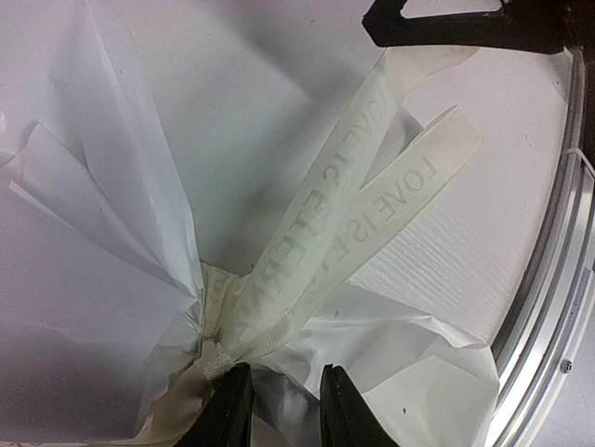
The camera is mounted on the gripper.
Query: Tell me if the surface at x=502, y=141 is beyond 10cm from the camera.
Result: yes
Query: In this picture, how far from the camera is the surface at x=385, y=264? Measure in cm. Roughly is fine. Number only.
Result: 16
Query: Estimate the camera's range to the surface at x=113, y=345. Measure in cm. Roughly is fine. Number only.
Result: 13
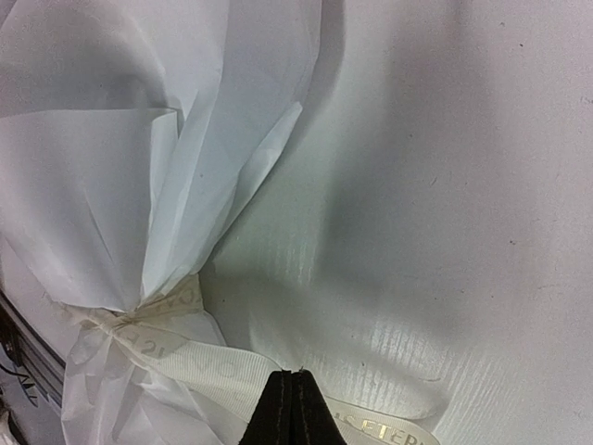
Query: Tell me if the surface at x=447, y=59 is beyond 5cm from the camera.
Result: yes
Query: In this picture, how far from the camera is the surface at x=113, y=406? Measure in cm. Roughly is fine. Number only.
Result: 14
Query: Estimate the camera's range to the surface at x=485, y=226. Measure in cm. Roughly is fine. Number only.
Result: 12
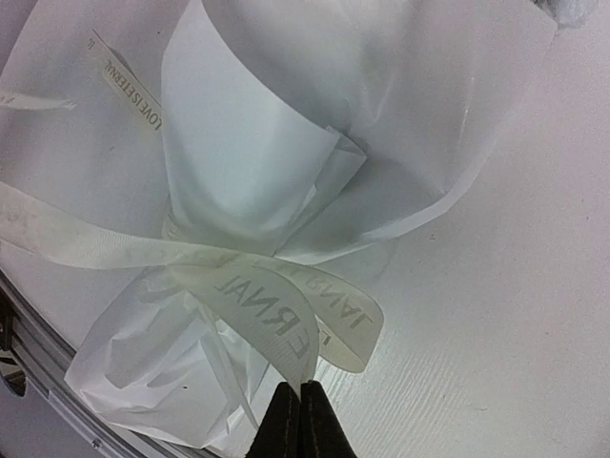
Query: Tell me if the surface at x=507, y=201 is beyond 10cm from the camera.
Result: yes
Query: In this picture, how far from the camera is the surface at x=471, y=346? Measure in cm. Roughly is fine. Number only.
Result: 20
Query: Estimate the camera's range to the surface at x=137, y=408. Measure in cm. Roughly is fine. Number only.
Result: 17
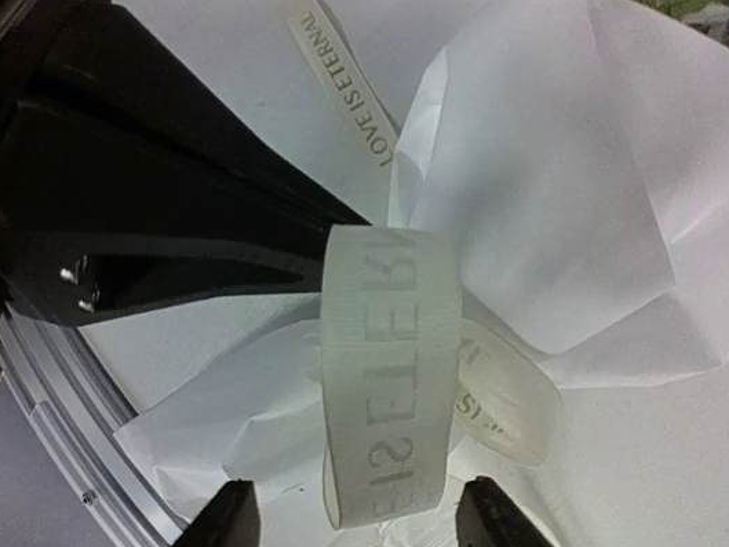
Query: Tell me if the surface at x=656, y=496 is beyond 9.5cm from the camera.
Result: yes
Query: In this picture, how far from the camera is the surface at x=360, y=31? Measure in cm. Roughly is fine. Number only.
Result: 26
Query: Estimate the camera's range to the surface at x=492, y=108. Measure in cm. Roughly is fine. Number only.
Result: 14
